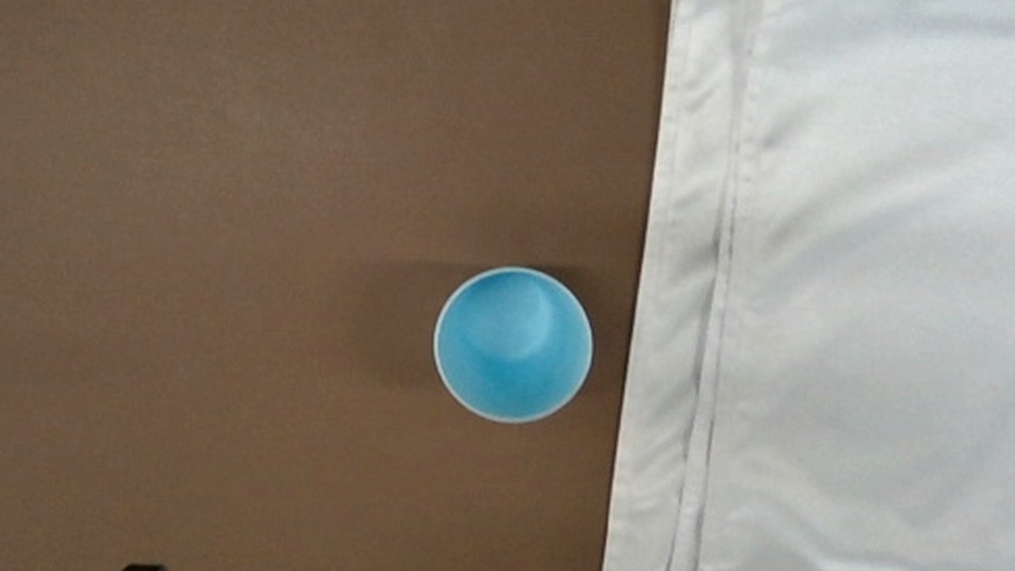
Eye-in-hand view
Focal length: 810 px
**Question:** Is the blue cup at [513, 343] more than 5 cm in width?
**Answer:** Yes.

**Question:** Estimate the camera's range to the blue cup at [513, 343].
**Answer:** Around 472 mm.

